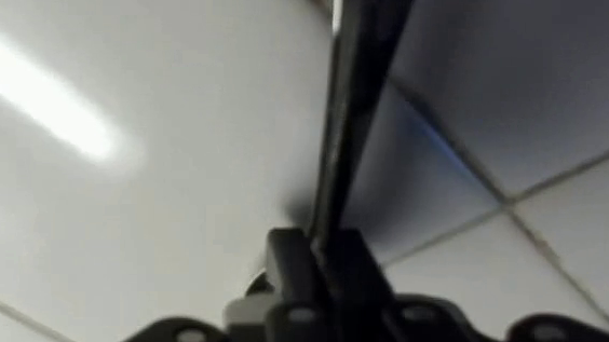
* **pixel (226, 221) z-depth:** 16.9 centimetres
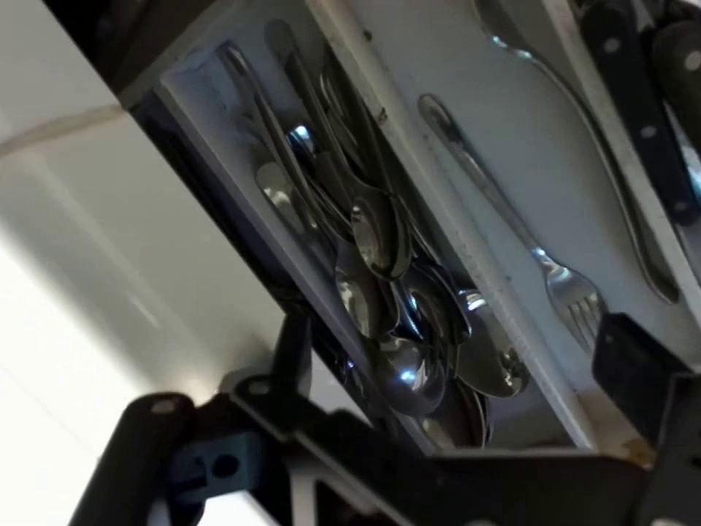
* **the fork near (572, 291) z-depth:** 27.2 centimetres
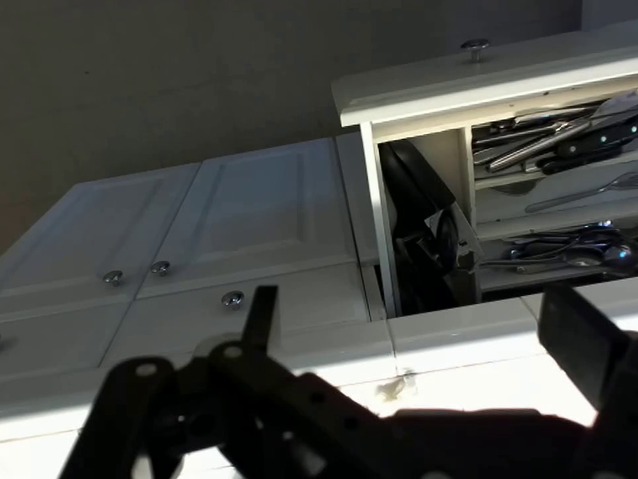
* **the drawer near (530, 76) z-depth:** 47.7 centimetres
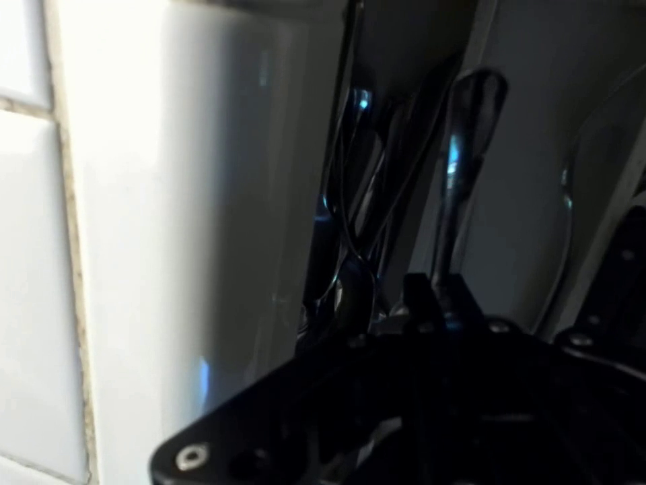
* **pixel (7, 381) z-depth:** 13.9 centimetres
